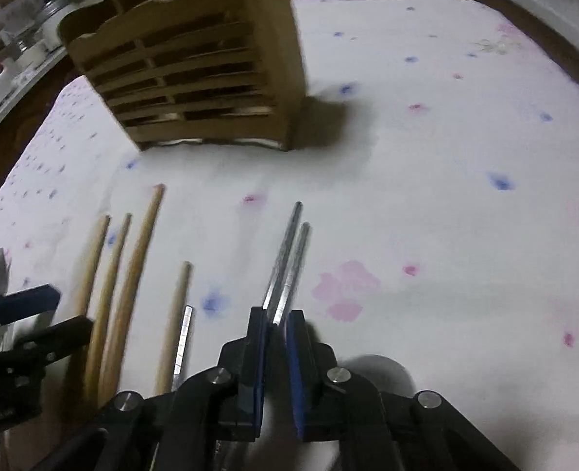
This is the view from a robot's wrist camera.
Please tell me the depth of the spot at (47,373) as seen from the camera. Approx. 0.131 m.
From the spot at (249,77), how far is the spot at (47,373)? Approx. 0.222 m.
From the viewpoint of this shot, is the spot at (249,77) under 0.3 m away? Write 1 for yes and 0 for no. 1
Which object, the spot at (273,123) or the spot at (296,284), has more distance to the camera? The spot at (273,123).
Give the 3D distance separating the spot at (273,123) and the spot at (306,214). Approx. 0.062 m.
